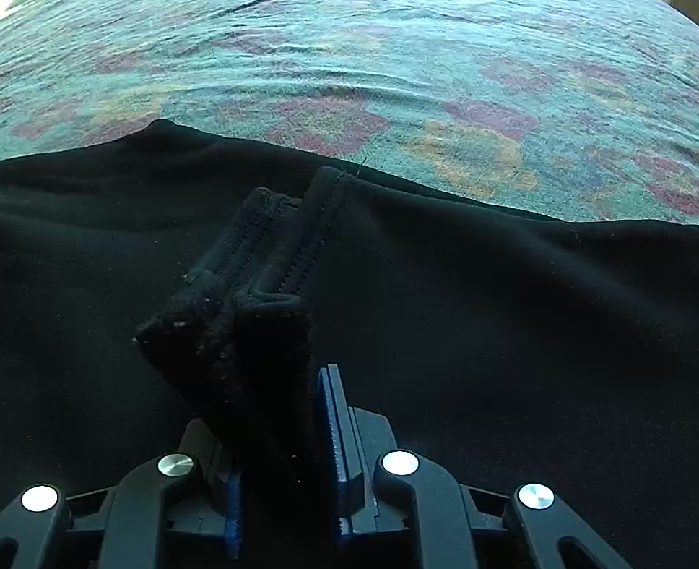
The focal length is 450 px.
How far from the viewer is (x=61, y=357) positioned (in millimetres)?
136

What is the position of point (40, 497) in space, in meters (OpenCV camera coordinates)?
(-0.054, 0.039, 0.059)

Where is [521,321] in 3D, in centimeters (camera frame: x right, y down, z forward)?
(6.3, 1.3, 15.3)

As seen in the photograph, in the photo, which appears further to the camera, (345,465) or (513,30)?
(513,30)

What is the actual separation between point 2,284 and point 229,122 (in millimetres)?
181

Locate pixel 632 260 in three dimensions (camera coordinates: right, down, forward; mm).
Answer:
(127, -9, 170)

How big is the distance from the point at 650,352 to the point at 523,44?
38.2cm

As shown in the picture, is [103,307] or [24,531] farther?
[103,307]

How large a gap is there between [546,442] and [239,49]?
410 millimetres

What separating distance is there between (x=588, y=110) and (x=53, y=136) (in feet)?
1.418

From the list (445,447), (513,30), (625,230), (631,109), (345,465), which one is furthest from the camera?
(513,30)

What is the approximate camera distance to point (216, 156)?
0.216 metres

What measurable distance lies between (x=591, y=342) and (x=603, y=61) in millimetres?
407

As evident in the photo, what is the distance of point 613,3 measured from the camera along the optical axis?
0.658 metres

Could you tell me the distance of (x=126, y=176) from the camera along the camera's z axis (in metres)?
0.211

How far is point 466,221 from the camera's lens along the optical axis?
0.170m

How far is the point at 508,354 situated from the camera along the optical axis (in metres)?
0.145

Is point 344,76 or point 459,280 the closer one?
point 459,280

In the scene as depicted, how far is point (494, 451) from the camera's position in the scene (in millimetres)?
124

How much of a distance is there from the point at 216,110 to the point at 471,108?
0.596 ft

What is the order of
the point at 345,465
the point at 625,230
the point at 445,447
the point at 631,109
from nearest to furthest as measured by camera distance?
the point at 345,465 → the point at 445,447 → the point at 625,230 → the point at 631,109

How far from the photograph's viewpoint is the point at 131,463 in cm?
11.6

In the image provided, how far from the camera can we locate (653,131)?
29.2 cm
